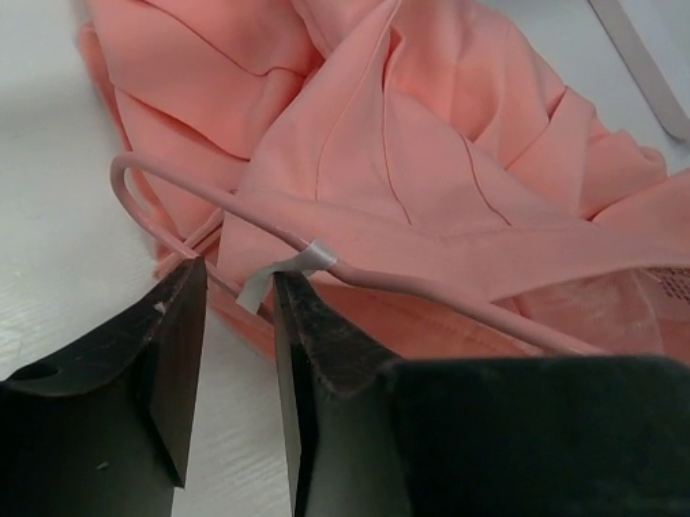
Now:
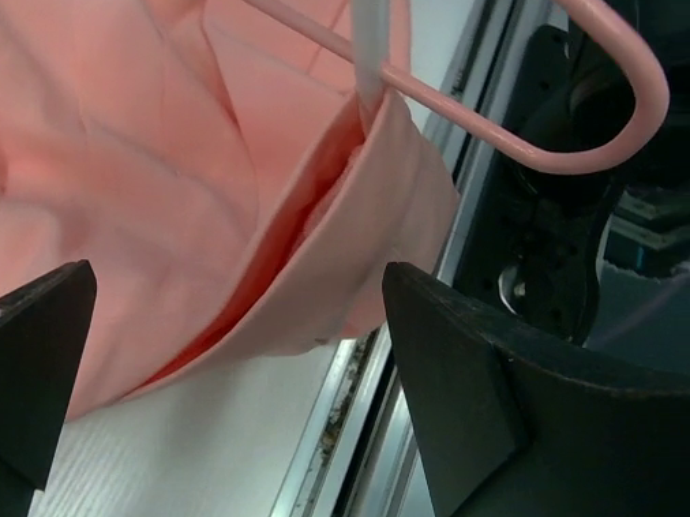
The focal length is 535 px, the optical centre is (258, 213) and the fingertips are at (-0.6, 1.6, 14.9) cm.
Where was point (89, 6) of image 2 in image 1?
[551, 154]
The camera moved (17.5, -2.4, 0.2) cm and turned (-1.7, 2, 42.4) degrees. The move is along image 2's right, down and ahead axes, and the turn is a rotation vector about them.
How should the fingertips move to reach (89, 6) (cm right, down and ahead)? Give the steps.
Same point in image 1: (551, 154)
Lens distortion: small
With the camera's turn undone = (551, 154) rotated by (1.7, -2, -42.4) degrees = (411, -34)
Disparity in x = 411 − 89 = 322 px
Pixels from centre = 411 − 258 = 153 px
Depth = (focal length × move right − pixels from centre × move ahead) ÷ disparity = (535 × 17.5 − 153 × 0.2) ÷ 322 = (9362.5 − 30.6) ÷ 322 = 9331.9 ÷ 322 = 29.0 cm
Right of the camera ≈ -9.3 cm
Down from the camera ≈ -11.3 cm
Offset = (right, down, depth) − fingertips = (-9.3, -11.3, 29.0) − (-0.6, 1.6, 14.9) = (-8.7, -12.9, 14.1) cm
Would the fingertips close on that exact spot? no
